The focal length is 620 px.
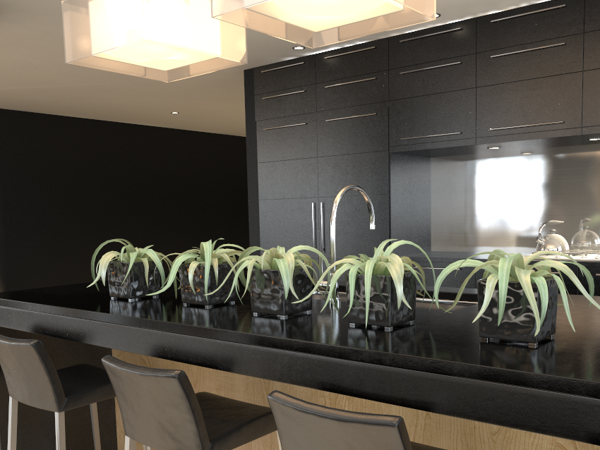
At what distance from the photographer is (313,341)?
5.02 feet

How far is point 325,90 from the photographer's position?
17.5 ft

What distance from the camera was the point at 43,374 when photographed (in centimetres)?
223

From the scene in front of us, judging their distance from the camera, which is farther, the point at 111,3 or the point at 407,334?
the point at 111,3

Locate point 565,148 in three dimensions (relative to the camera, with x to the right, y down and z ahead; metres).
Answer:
(2.01, -0.58, 4.78)

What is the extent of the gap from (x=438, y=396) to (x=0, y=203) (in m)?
3.47

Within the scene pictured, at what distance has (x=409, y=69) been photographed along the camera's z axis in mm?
4834

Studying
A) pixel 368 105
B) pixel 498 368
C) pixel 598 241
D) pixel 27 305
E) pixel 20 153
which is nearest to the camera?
pixel 498 368

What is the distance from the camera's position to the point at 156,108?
26.2 ft

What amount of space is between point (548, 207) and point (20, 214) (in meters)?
6.14

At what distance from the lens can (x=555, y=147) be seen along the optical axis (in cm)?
481

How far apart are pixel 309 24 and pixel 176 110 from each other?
19.8ft

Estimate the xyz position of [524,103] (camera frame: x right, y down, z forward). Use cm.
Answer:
(152, -82, 428)

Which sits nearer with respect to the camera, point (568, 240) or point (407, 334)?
point (407, 334)

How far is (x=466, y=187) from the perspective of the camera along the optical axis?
529cm

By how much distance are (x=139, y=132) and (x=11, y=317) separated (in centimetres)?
701

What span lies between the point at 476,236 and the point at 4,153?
18.7ft

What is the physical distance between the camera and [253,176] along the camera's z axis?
592 centimetres

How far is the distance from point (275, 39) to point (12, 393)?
11.3ft

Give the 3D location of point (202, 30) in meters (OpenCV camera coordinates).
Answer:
(-0.39, -0.78, 2.59)

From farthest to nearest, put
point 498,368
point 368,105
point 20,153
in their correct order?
point 20,153, point 368,105, point 498,368

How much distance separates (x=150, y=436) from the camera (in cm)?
186

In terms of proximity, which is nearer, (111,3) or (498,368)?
(498,368)
